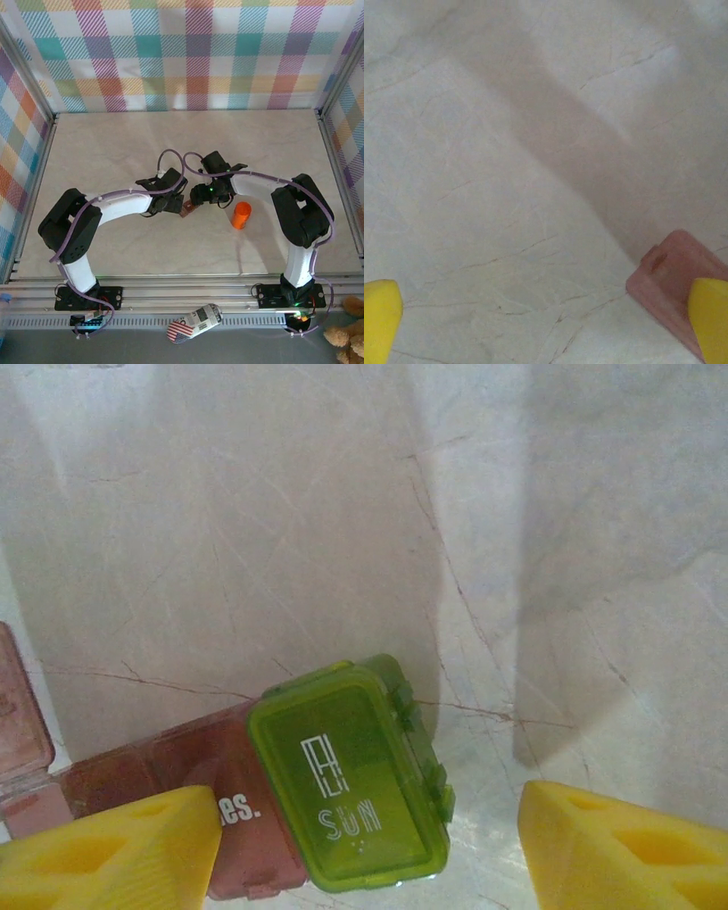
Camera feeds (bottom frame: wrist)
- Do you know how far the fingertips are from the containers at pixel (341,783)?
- The straight-line distance between the gripper tips and the containers at pixel (341,783) is 1.5 cm.
